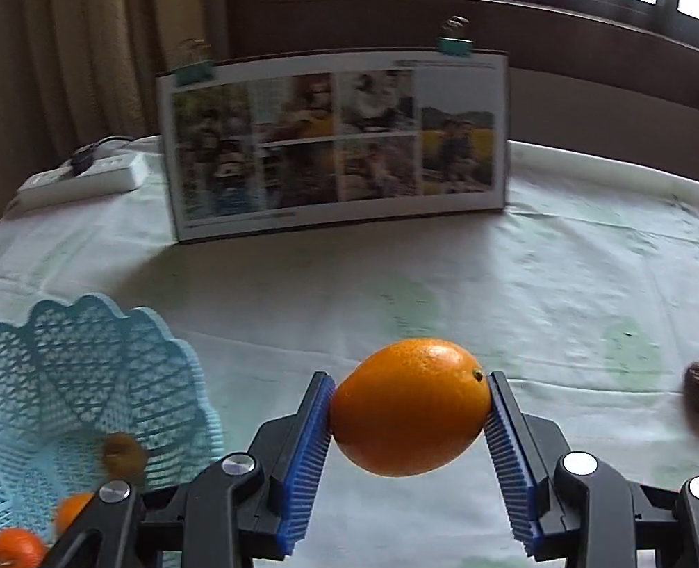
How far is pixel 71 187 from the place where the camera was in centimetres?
42.0

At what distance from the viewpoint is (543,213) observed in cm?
35.7

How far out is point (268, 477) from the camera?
7.8 centimetres

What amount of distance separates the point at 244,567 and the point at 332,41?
2.530 feet

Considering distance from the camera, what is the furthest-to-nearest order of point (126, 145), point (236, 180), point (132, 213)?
point (126, 145) > point (132, 213) > point (236, 180)

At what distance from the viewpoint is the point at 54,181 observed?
0.420m

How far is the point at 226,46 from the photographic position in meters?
0.708

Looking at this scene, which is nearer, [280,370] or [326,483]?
[326,483]

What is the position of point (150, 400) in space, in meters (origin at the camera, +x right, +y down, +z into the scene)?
(-0.108, 0.061, 0.205)

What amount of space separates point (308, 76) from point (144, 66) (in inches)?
20.40

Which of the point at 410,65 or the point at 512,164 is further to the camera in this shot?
the point at 512,164

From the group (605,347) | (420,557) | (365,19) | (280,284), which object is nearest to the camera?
(420,557)

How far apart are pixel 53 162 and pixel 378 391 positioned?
3.031 ft

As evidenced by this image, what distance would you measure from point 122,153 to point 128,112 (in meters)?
0.245

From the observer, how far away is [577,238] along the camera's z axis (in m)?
0.328

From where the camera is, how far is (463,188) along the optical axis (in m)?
0.353

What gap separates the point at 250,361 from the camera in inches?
9.89

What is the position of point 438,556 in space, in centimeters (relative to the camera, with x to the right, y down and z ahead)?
(3.6, 12.1, 15.9)

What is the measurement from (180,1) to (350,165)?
53.8cm

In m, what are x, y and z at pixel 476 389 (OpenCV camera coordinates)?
(0.032, 0.027, 0.104)

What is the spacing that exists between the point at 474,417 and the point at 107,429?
0.211m

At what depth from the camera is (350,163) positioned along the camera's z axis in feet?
1.105

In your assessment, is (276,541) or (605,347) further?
(605,347)
